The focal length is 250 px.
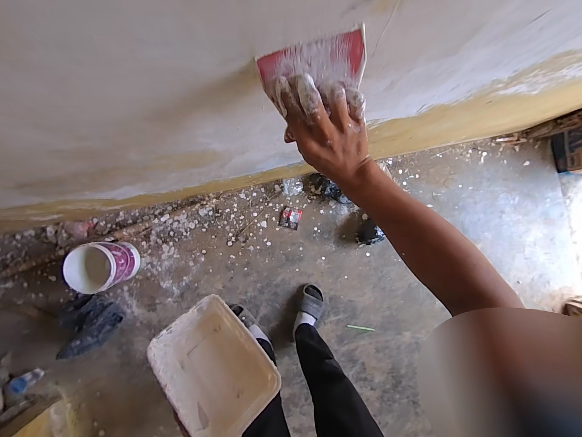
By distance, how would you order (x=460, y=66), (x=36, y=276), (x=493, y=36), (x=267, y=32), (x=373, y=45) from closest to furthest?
(x=267, y=32) → (x=373, y=45) → (x=493, y=36) → (x=460, y=66) → (x=36, y=276)

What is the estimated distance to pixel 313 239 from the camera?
1142 millimetres

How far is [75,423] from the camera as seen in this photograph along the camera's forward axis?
1.04 m

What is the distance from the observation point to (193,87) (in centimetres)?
32.4

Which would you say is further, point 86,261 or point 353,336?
point 353,336

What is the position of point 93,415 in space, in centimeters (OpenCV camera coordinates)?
(-84.0, 83.6, 106.6)

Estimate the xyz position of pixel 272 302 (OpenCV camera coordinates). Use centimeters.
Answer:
(-8.5, 37.7, 112.8)

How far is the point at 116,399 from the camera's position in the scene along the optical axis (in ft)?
3.58

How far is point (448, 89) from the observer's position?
0.50 meters

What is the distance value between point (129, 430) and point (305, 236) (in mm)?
1128

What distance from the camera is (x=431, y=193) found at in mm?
1142

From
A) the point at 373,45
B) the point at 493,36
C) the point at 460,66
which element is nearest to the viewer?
the point at 373,45

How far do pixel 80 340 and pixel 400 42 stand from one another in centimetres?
125.3

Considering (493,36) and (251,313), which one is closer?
(493,36)

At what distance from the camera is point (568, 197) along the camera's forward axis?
1201 millimetres

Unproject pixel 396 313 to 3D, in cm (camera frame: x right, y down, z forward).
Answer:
(48.8, 44.1, 116.5)

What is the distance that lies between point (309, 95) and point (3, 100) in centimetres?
36.2

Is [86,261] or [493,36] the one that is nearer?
[493,36]

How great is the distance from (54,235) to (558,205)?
2.25m

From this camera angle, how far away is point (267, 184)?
1.14m

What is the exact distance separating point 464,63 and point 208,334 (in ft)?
2.02

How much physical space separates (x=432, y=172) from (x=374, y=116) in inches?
28.84

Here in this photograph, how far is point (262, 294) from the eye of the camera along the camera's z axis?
3.700 feet
